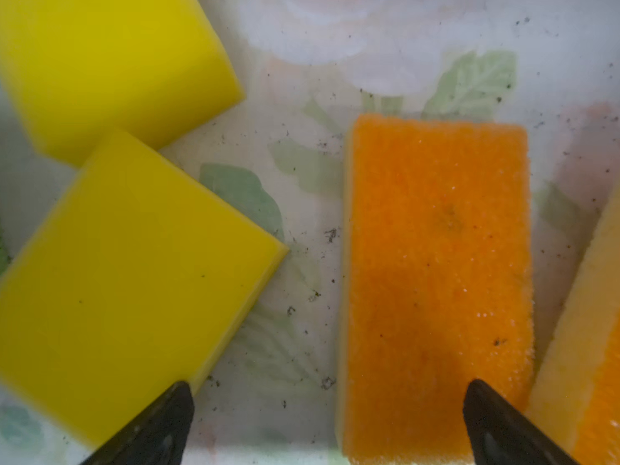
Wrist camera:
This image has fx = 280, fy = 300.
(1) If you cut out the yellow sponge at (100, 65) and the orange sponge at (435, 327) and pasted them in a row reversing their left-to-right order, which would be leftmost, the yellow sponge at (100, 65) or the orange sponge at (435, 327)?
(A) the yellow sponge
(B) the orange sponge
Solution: B
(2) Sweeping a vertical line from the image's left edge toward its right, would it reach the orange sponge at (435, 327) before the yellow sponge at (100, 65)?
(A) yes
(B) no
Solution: B
